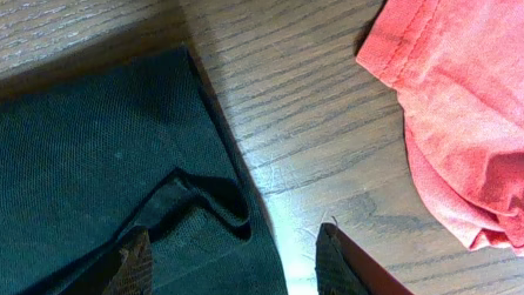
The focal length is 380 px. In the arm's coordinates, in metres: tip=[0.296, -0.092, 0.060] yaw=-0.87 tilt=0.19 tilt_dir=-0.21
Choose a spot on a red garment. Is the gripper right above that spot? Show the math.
Red garment: at (486, 47)
Spot straight below the gripper: (207, 149)
Gap right in the picture ≈ 0.119 m
Gap up in the picture ≈ 0.041 m
Picture right, in the arm's axes = (cos(yaw), sin(yaw)) = (cos(-0.87), sin(-0.87)) = (0.645, -0.764)
Picture up, in the arm's axes = (-sin(yaw), cos(yaw)) = (0.764, 0.645)
Move = gap right * picture right + gap up * picture up = 0.119 * (0.645, -0.764) + 0.041 * (0.764, 0.645) = (0.108, -0.064) m
Goal = tip + move = (0.296, -0.092) + (0.108, -0.064) = (0.404, -0.156) m
Length of the move = sqrt(0.108^2 + (-0.064)^2) = 0.126 m
Lined up (within 0.02 m)? 0.126 >= 0.02, so no
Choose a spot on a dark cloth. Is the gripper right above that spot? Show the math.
Dark cloth: at (8, 189)
Spot straight below the gripper: (207, 149)
Gap right in the picture ≈ -0.082 m
Gap up in the picture ≈ -0.015 m
Picture right, in the arm's axes = (cos(yaw), sin(yaw)) = (cos(-0.87), sin(-0.87)) = (0.645, -0.764)
Picture up, in the arm's axes = (-sin(yaw), cos(yaw)) = (0.764, 0.645)
Move = gap right * picture right + gap up * picture up = -0.082 * (0.645, -0.764) + (-0.015) * (0.764, 0.645) = (-0.064, 0.053) m
Goal = tip + move = (0.296, -0.092) + (-0.064, 0.053) = (0.232, -0.039) m
Length of the move = sqrt((-0.064)^2 + 0.053^2) = 0.083 m
Lined up (within 0.02 m)? 0.083 >= 0.02, so no
